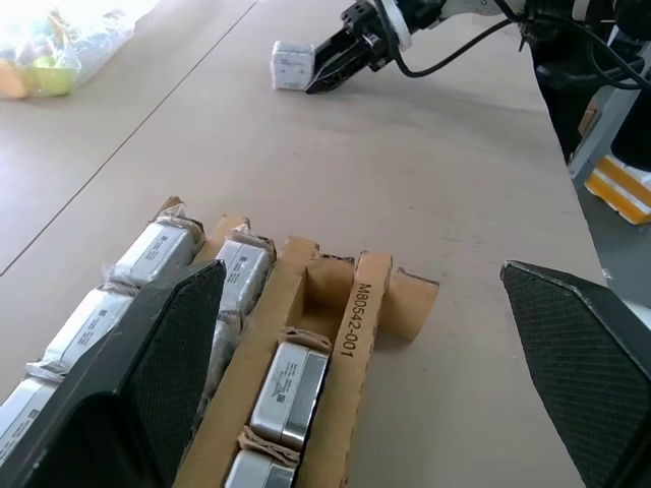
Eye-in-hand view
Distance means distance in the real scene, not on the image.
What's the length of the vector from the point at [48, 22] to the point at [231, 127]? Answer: Roughly 183 mm.
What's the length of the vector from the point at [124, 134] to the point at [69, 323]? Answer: Roughly 203 mm.
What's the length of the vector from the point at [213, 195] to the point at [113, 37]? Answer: Roughly 216 mm.
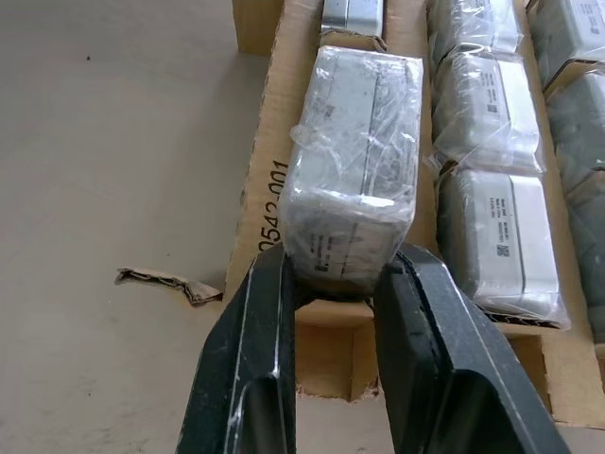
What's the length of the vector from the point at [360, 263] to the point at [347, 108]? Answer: Roughly 35 mm.
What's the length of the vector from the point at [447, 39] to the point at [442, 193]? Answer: Roughly 60 mm.
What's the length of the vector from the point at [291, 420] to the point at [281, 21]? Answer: Roughly 134 mm.
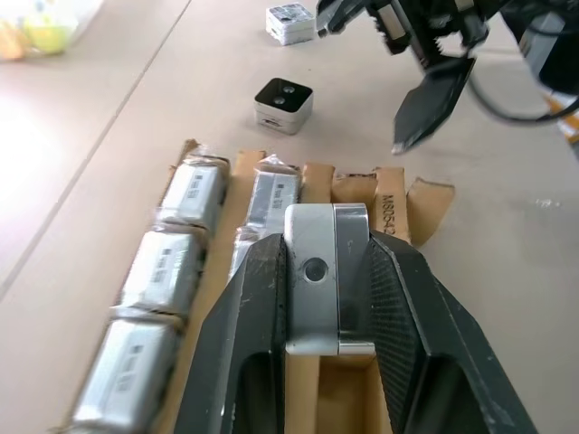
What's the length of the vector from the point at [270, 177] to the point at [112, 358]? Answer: Roughly 115 mm.
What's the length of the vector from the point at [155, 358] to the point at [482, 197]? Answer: Roughly 222 mm.
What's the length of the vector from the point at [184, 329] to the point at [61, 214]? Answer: Roughly 129 mm.
